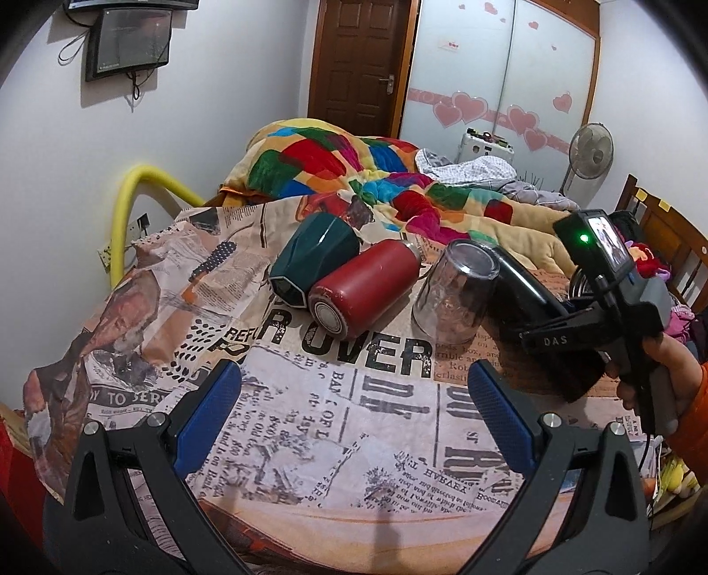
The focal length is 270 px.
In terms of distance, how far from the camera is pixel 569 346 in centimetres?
17.2

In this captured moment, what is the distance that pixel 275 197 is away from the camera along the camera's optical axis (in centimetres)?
60.0

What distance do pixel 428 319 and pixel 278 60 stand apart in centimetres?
242.7

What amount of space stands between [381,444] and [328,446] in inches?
1.59

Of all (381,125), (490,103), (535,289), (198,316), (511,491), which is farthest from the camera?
(381,125)

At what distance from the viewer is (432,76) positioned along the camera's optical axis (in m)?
1.511

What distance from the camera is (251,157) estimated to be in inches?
27.07

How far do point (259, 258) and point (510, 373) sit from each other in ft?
1.564

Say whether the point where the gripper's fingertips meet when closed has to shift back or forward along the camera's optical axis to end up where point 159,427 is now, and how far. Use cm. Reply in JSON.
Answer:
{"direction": "back", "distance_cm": 7.0}

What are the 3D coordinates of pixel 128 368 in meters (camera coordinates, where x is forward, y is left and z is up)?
(0.247, 0.290, -0.106)

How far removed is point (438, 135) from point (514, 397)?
85.43 inches

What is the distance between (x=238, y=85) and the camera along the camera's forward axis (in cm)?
130.5

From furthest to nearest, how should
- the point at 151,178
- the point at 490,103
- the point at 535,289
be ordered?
the point at 490,103 > the point at 151,178 > the point at 535,289

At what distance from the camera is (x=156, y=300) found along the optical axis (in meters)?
0.312

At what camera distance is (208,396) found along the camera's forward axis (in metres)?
0.082

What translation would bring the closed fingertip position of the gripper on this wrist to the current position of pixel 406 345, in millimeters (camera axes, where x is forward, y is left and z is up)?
(123, -49, -23)

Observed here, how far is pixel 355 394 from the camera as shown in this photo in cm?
21.3

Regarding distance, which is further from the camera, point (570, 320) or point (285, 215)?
point (285, 215)

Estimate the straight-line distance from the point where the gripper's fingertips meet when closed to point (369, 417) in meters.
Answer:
0.098

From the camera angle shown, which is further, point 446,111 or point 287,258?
point 446,111

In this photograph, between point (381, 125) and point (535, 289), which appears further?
point (381, 125)

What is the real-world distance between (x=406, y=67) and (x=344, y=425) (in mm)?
2139

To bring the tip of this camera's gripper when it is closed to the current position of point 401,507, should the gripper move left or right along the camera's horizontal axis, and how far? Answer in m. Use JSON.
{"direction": "right", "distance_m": 0.033}

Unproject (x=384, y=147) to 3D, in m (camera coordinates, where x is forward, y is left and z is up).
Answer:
(0.919, -0.111, 0.516)

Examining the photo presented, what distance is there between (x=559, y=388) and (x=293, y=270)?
0.298 metres

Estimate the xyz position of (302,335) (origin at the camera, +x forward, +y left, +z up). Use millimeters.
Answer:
(254, 51, -48)

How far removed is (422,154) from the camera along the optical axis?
946mm
